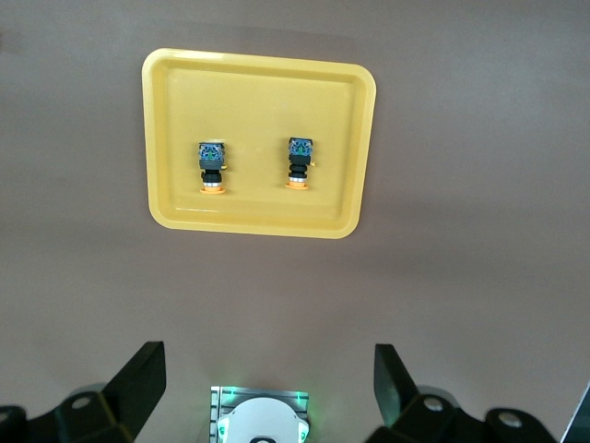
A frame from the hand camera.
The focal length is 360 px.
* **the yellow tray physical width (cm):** 33
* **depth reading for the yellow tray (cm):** 54
